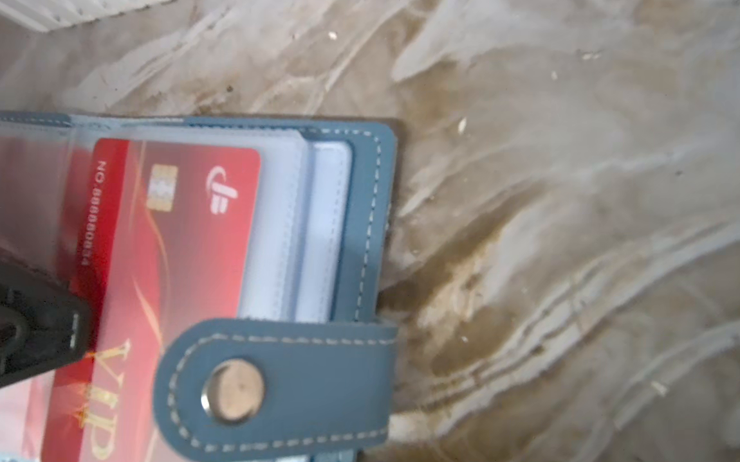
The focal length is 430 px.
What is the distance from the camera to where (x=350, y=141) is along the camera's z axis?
0.327ft

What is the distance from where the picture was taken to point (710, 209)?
86 mm

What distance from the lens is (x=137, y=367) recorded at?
0.10m

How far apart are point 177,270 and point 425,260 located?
59 mm

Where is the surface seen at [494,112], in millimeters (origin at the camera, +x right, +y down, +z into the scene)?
(26, -24, 99)

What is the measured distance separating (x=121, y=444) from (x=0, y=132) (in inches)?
3.76

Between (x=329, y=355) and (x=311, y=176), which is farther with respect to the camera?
(x=311, y=176)

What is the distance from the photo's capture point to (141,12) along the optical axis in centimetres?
13.1

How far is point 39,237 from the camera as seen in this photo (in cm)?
11.5

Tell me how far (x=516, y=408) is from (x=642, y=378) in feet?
0.08

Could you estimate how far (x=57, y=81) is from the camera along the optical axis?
5.37 inches

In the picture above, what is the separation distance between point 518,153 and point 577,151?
1.1 centimetres

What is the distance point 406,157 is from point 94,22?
0.11 m

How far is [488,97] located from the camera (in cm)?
10.0

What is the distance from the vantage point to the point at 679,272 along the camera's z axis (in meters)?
0.09

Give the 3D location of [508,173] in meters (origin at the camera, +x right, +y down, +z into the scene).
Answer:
(0.029, -0.011, 0.096)

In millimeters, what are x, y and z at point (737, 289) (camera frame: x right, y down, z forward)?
(66, 10, 83)

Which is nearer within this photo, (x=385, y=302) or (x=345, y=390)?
(x=345, y=390)

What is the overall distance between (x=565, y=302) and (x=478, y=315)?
1.7cm

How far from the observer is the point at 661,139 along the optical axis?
0.09 meters
